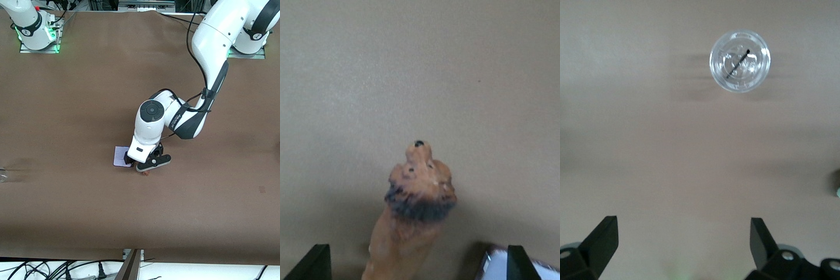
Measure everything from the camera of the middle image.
Seen from the gripper's frame, the fingertips reach the lion statue at (409, 220) by moving zero centimetres to the left, three centimetres up and three centimetres back.
